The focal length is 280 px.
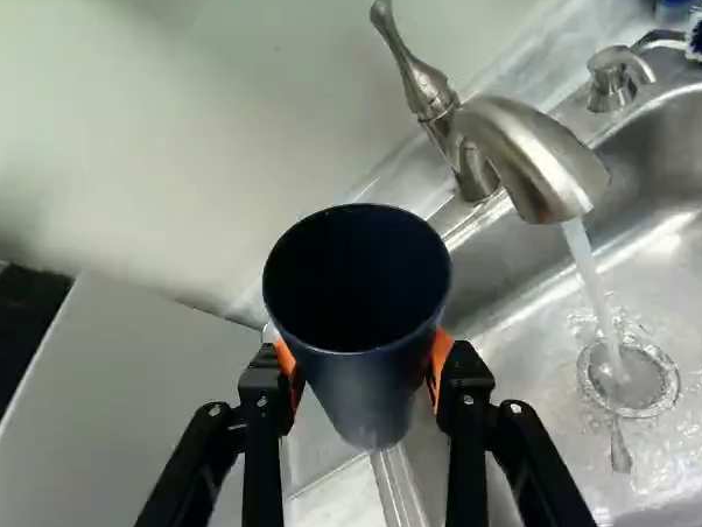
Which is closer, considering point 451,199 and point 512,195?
point 512,195

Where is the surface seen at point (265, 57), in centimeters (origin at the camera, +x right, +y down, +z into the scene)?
(-10.1, -24.3, 34.8)

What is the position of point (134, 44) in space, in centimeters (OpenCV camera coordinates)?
(-23.2, -23.5, 31.5)

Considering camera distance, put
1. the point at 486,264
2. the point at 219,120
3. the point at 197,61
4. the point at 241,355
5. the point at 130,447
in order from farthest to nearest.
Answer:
the point at 241,355 → the point at 486,264 → the point at 219,120 → the point at 197,61 → the point at 130,447

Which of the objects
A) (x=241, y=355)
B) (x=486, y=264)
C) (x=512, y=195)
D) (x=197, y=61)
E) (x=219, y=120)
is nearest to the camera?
(x=512, y=195)

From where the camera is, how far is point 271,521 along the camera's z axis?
0.078 m

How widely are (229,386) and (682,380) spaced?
0.641 m

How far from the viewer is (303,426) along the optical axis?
16.84 inches

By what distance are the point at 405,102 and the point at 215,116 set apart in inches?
10.21

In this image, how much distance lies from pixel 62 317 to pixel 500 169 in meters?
0.485

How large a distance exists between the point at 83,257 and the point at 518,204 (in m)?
0.598

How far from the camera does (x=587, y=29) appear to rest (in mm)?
373

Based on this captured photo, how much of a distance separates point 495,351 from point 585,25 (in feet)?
1.641

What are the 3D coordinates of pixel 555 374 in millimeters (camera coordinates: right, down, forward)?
(327, 178, 419)

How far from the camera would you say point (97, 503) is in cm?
25.4

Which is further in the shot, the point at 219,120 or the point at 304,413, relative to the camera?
the point at 304,413

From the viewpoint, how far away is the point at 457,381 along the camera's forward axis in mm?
121

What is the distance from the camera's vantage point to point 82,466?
0.867 feet

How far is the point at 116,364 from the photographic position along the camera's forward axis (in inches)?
13.65

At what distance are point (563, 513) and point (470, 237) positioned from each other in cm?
36.2

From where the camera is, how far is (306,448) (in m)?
0.400

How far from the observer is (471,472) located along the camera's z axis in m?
0.089
